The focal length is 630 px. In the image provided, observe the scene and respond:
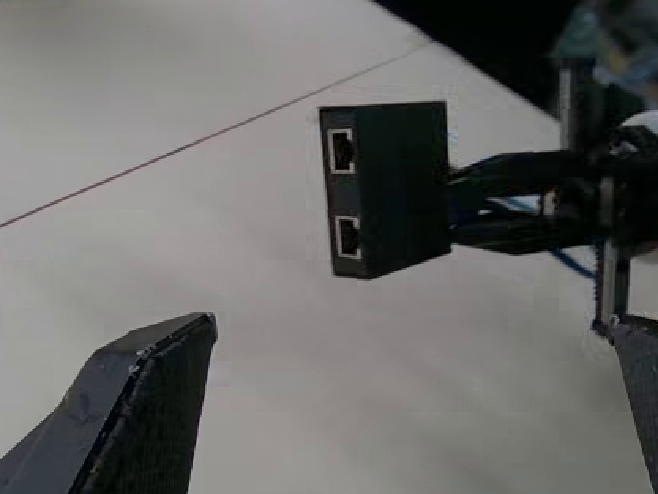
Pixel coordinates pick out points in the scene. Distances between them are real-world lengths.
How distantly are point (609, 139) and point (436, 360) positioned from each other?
0.411ft

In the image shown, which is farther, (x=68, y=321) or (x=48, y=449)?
(x=68, y=321)

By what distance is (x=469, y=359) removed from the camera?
30.5 centimetres

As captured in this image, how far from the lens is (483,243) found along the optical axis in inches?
8.23

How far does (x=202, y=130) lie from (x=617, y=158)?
0.763 ft

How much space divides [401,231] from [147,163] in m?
0.18

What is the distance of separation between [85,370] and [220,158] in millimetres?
284

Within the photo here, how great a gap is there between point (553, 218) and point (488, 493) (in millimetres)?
115

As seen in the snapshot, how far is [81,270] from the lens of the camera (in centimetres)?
24.9

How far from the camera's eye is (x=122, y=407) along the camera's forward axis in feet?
0.22

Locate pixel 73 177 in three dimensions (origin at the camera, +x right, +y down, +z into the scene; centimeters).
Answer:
(-11.5, -3.1, 29.0)

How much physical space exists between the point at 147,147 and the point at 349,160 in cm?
18.4

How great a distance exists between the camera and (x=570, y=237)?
21.7cm

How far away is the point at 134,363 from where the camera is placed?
0.248ft

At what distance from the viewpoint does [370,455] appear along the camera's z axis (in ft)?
0.77

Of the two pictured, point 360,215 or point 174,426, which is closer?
point 174,426

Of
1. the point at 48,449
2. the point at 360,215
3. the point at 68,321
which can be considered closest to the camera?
the point at 48,449

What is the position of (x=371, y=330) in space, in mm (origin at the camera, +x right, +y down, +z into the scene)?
(20, 40, 291)

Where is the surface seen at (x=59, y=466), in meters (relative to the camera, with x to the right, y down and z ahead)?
(-0.027, 0.022, 0.061)

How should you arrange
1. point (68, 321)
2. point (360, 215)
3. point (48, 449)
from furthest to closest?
1. point (68, 321)
2. point (360, 215)
3. point (48, 449)

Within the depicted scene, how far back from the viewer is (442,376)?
11.35 inches

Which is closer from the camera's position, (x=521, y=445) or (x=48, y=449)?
(x=48, y=449)

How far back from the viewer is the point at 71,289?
0.24 m
